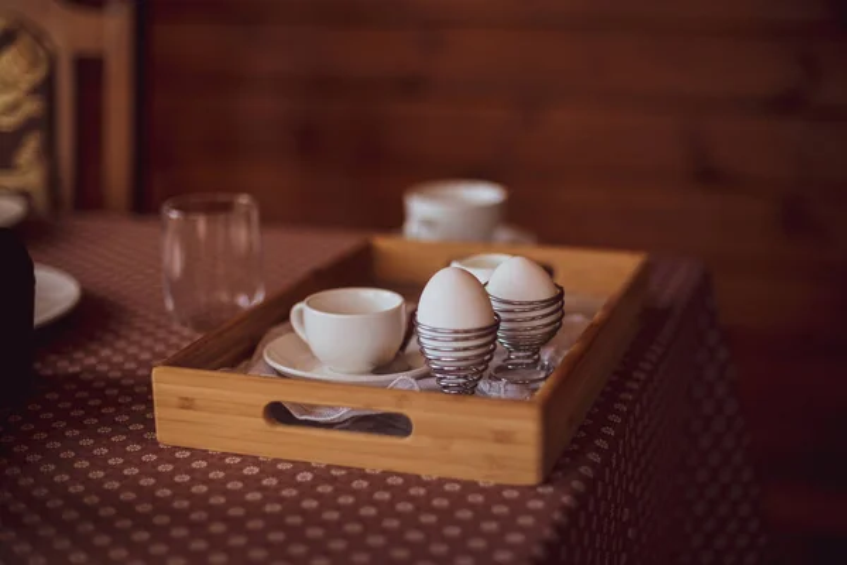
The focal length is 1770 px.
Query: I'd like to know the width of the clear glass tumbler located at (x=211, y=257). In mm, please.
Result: 81 millimetres
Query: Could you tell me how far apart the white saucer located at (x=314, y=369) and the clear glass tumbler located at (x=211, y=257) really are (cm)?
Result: 22.8 centimetres
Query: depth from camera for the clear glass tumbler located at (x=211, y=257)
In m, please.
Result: 1.461 metres
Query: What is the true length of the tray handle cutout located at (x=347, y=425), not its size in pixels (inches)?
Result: 4.0 inches
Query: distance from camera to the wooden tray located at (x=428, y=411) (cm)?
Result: 113.8 centimetres
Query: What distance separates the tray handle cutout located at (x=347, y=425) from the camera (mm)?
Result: 1204 millimetres
